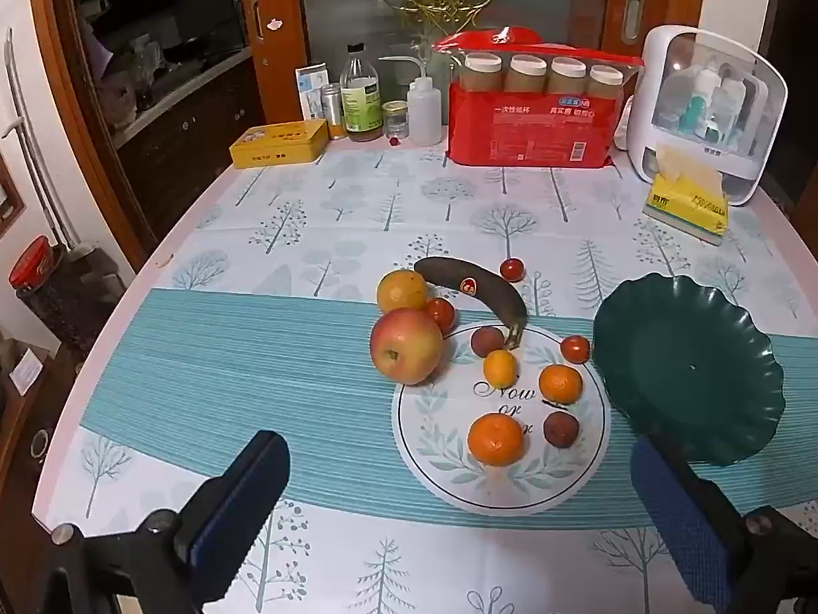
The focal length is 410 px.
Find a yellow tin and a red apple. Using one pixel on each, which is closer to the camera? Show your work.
Yellow tin: pixel (279, 143), depth ≈ 65.3 cm
Red apple: pixel (406, 345), depth ≈ 35.1 cm
Comparison: 35.1 < 65.3
Closer: red apple
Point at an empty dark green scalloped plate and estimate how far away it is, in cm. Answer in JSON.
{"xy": [688, 368], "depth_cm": 38.7}
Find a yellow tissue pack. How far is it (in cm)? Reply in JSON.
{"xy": [688, 200], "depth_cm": 52.2}
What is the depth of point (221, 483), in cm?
8.1
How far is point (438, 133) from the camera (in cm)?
70.2
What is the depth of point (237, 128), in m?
1.667
